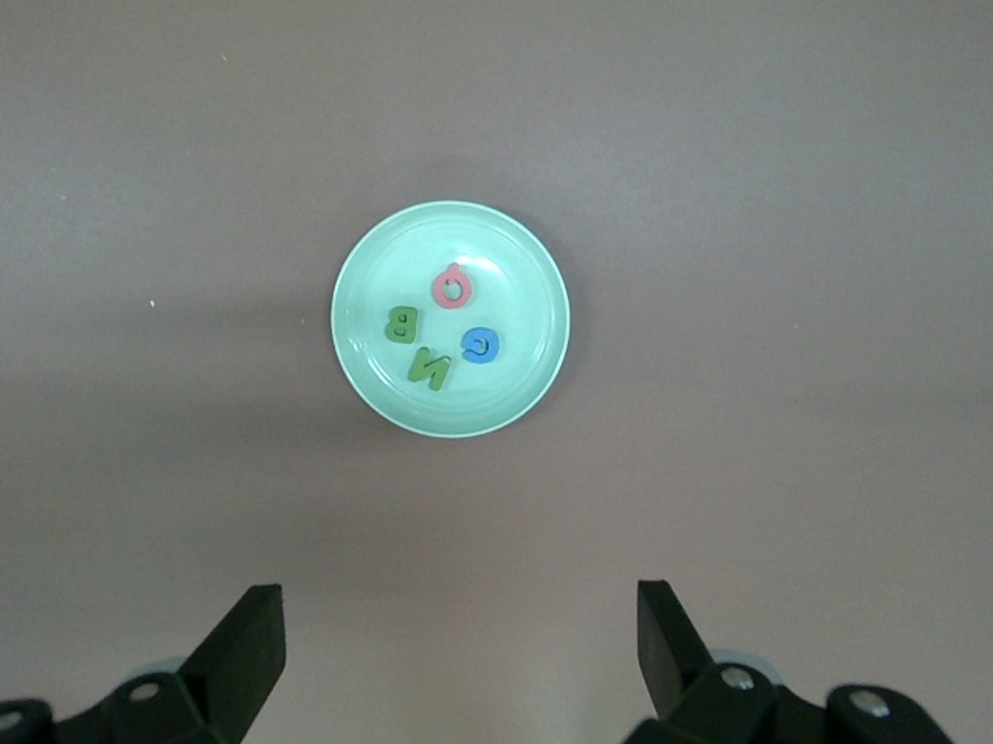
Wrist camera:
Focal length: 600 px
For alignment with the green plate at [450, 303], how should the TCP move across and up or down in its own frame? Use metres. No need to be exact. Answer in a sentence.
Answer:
The gripper should go 0.03 metres to the left and 0.08 metres up.
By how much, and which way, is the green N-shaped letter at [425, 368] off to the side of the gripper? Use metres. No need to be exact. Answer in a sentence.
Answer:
Measured sideways from the fingers, the position of the green N-shaped letter at [425, 368] is 0.05 metres to the left.
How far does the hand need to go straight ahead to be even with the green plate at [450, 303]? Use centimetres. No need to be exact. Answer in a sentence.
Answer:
The gripper's remaining advance to be level with the green plate at [450, 303] is 36 centimetres.
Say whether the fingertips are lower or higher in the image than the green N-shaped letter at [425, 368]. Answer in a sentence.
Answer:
In the image, the fingertips appear lower than the green N-shaped letter at [425, 368].
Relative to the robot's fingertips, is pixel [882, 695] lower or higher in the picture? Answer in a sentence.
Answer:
Pixel [882, 695] is lower in the picture.
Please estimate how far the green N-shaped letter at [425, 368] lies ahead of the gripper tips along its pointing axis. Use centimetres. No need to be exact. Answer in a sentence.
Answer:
In the gripper's forward direction, the gap from the tips to the green N-shaped letter at [425, 368] measures 37 centimetres.
